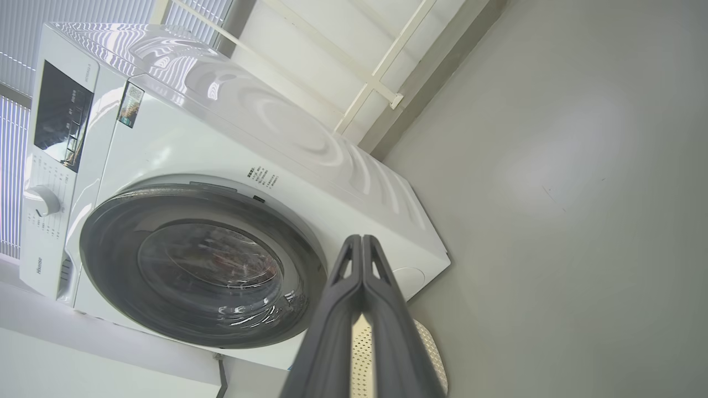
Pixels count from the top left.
> Along the camera's viewing axis, how much farther is the surface at (269, 261) than the surface at (569, 300)?
A: 30 cm
B: 96 cm
C: 54 cm
D: 17 cm
D
> What's the z-distance of the surface at (578, 38) from the camera?
A: 94 cm
B: 64 cm
C: 44 cm
B
> Estimate how far from the lens the surface at (144, 367) is.
A: 137 cm
B: 272 cm
A
